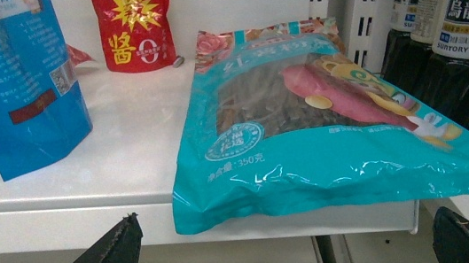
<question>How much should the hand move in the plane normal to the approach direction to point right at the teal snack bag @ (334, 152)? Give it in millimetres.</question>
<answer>42 mm right; 41 mm down</answer>
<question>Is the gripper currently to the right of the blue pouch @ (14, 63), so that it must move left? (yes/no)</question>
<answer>Yes</answer>
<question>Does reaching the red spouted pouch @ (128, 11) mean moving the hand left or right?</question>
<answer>Left</answer>
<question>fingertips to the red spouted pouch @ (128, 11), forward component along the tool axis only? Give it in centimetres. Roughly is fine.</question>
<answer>40 cm</answer>
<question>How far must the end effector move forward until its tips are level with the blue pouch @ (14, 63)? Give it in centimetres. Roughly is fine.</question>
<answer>16 cm</answer>
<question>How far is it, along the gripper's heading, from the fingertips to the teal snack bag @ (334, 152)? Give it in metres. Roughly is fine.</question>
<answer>0.11 m</answer>
